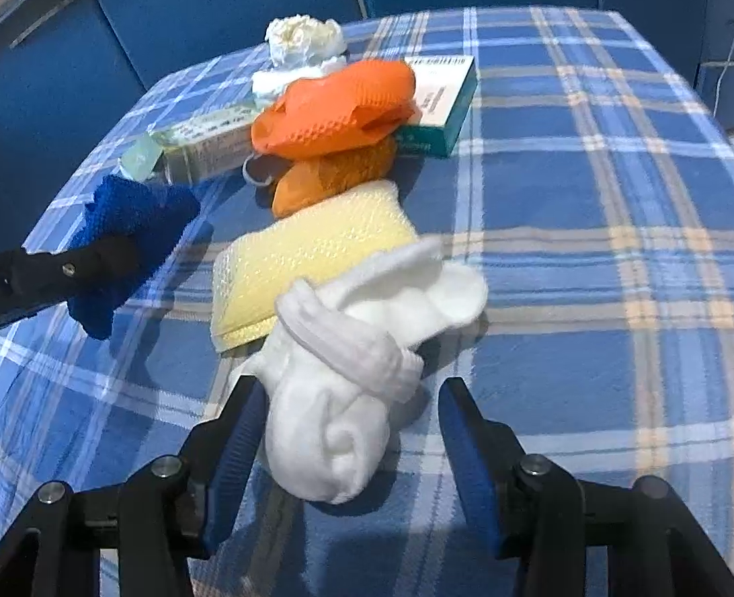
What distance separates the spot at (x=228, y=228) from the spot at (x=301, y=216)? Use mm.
63

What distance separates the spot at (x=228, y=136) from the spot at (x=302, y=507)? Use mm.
180

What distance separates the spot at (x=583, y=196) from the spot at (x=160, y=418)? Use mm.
206

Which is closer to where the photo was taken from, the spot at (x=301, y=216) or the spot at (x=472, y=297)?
spot at (x=472, y=297)

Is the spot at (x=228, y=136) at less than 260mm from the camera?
yes

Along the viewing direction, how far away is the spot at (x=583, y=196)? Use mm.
163

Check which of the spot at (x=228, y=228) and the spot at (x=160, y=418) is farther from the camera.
spot at (x=228, y=228)

